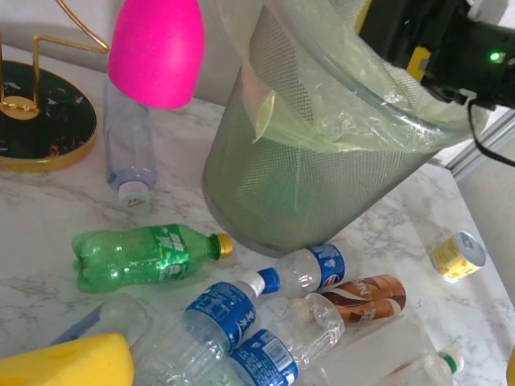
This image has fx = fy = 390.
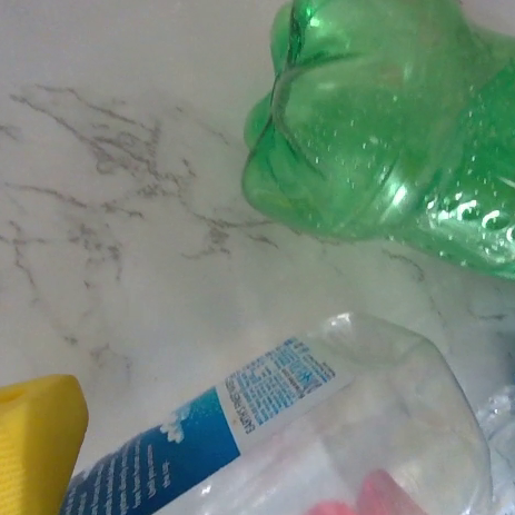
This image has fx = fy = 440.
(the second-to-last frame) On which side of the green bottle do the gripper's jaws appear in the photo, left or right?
right
